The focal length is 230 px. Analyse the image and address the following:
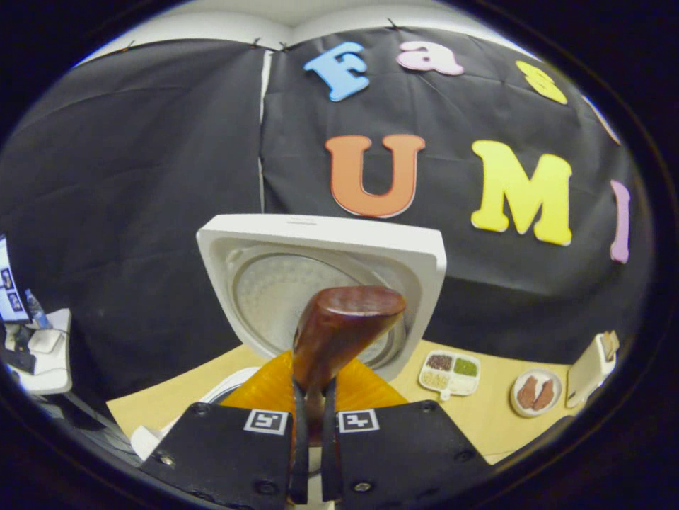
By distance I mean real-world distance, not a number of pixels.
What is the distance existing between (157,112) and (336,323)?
112.7 centimetres

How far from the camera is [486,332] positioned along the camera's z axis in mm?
580

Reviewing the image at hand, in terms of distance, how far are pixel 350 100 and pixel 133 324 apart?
1.309m

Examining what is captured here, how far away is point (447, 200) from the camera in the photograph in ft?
1.938

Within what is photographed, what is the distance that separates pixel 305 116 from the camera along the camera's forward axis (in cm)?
61.5

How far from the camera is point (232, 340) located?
102.4 cm

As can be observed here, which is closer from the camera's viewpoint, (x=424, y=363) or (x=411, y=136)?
(x=424, y=363)

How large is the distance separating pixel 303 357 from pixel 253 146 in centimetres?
77.8

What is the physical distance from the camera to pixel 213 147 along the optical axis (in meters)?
0.650

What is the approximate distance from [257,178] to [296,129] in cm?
22.9

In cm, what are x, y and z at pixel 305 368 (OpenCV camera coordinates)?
(-1.3, 5.5, 8.6)

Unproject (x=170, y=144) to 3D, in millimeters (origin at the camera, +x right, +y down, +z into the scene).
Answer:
(-670, -531, 630)

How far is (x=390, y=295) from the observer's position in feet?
0.260

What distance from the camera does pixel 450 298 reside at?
62.7 cm

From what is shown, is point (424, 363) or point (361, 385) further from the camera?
point (424, 363)

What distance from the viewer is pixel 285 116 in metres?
0.620

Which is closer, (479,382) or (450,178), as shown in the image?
(479,382)
